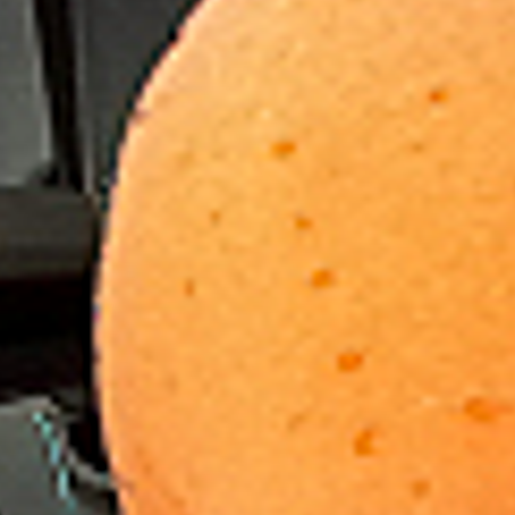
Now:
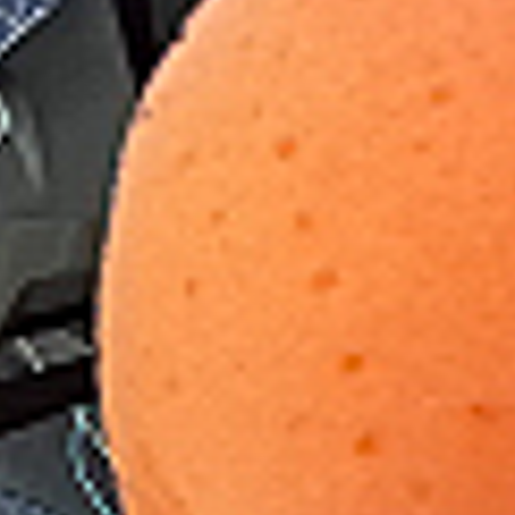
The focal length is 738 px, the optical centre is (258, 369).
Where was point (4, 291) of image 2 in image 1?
out of view
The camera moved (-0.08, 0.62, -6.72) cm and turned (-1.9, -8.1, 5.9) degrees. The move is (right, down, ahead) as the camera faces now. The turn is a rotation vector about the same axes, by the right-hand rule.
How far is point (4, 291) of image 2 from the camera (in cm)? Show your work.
In image 1: out of view, so can't triangulate
Depth ≈ 27.5 cm
